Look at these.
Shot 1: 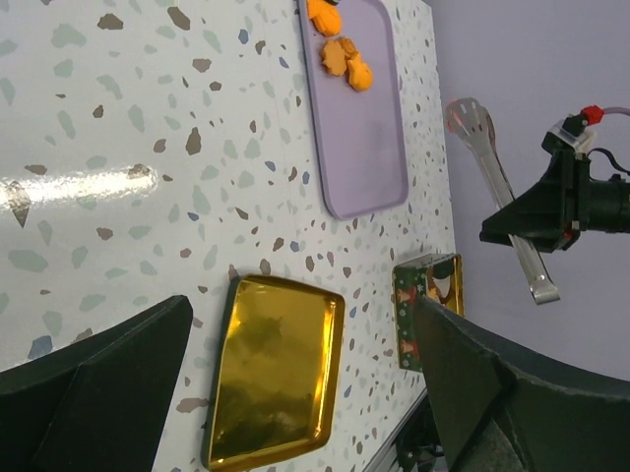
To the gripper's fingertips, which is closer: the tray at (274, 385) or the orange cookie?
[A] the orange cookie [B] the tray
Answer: B
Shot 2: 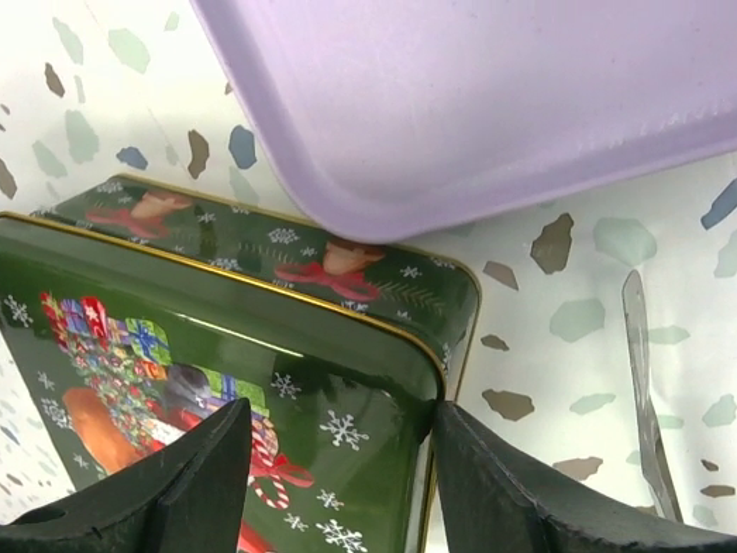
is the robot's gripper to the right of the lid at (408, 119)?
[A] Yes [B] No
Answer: B
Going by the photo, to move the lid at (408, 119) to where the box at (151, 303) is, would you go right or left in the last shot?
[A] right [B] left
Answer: B
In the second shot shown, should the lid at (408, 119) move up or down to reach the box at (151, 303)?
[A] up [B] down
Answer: B
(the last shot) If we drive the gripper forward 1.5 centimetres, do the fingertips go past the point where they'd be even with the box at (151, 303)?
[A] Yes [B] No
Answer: B
